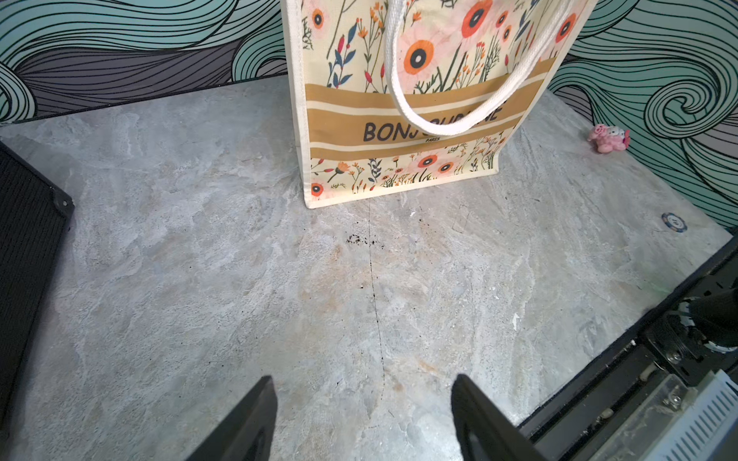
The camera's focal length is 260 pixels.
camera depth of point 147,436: 26 cm.
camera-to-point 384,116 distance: 30 cm.
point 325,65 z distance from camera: 24 cm.
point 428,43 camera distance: 24 cm.
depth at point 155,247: 36 cm.
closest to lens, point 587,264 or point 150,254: Point 150,254.
